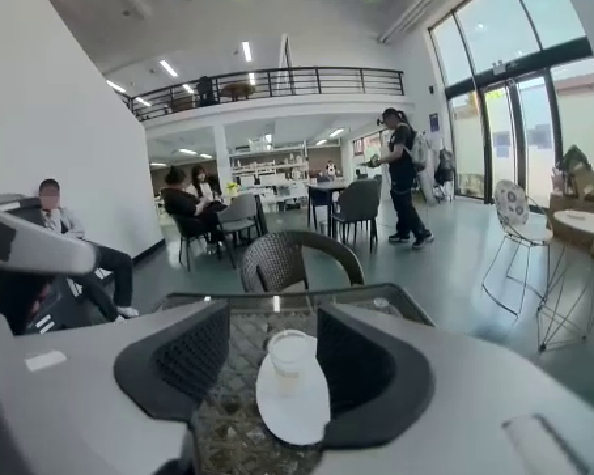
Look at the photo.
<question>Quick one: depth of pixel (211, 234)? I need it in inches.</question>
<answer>The distance between the lens and pixel (211, 234) is 89.0 inches.</answer>
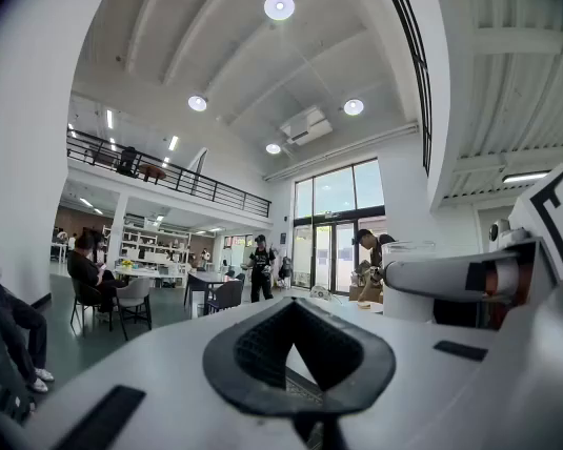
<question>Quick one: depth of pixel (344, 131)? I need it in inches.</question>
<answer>The distance between the lens and pixel (344, 131) is 184.4 inches.</answer>
